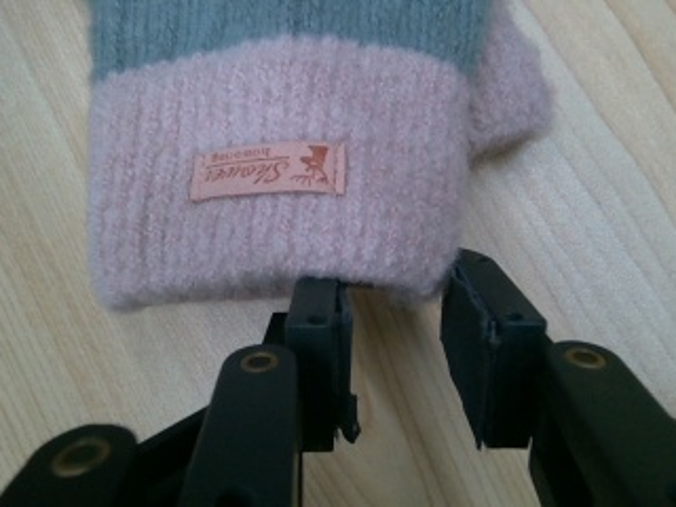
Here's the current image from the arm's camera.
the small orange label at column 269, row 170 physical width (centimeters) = 1.1
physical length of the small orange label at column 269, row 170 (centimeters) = 3.5
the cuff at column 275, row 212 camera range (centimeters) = 10.3
